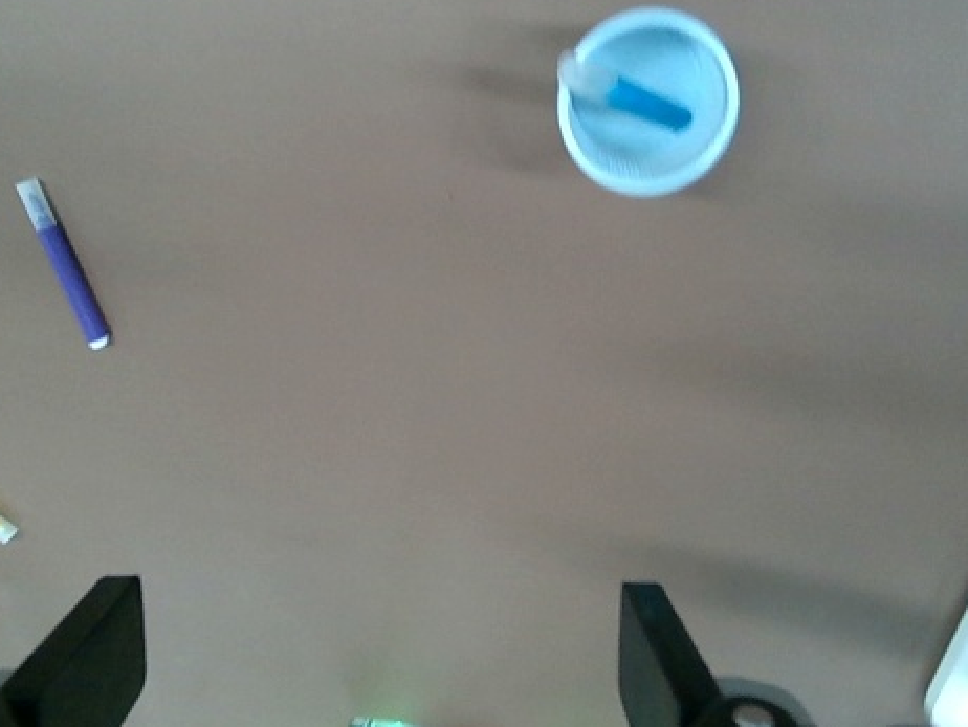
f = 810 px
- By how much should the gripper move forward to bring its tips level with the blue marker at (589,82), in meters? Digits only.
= 0.267
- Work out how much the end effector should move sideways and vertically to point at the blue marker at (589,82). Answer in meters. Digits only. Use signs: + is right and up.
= (+0.088, +0.144)
